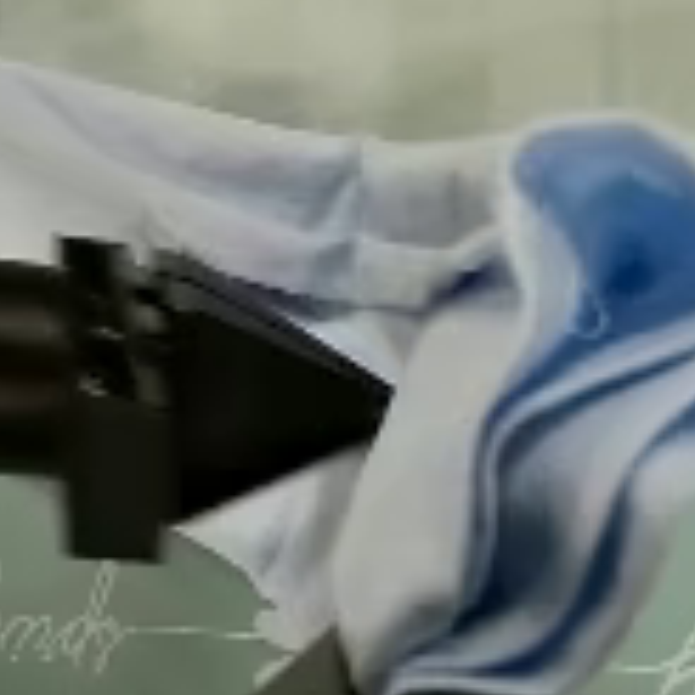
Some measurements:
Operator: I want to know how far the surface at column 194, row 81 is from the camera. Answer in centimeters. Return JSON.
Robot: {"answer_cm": 52.0}
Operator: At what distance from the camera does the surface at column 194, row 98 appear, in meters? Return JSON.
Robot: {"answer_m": 0.518}
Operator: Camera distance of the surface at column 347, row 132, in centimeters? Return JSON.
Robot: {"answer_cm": 48.2}
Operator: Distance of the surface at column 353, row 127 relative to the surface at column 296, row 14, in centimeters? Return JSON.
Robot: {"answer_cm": 5.3}
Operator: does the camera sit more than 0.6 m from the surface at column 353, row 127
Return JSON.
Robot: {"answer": false}
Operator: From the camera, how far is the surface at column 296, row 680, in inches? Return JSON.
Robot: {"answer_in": 6.5}
